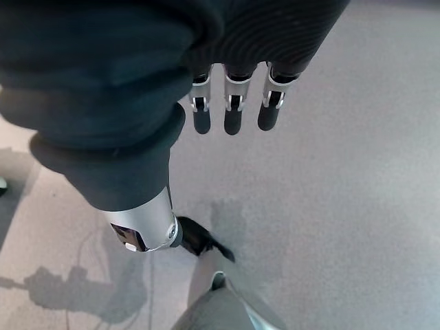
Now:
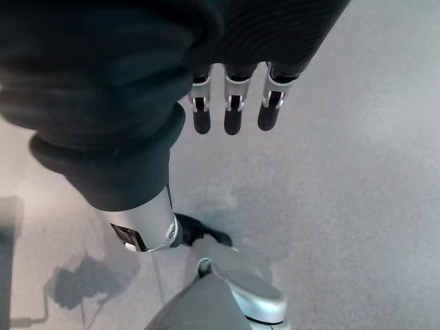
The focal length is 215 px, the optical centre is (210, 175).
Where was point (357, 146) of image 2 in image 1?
[376, 203]
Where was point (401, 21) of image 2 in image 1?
out of view
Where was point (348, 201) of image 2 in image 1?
[354, 253]
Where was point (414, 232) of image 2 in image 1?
[407, 298]
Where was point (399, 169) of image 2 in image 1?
[408, 236]
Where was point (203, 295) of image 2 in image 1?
[233, 312]
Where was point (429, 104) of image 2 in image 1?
out of view
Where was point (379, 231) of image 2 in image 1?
[376, 289]
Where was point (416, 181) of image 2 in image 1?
[420, 251]
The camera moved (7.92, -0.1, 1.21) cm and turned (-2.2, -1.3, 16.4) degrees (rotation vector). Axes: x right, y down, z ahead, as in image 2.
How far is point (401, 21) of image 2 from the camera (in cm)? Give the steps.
Same point in image 1: out of view, so can't triangulate
Estimated depth ≈ 62.6 cm
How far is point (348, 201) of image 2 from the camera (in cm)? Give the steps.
Same point in image 1: (354, 253)
Lens distortion: small
Without the rotation = (354, 253) rotated by (2.2, 1.3, -16.4) degrees = (375, 201)
Shift in x = 375 − 348 = 27 px
Pixels from centre = 375 − 210 = 165 px
Depth = (focal length × move right − pixels from centre × move ahead) ÷ shift = (215 × 7.92 − 165 × 1.21) ÷ 27 = (1702.8 − 199.65) ÷ 27 = 1503.15 ÷ 27 = 55.7 cm
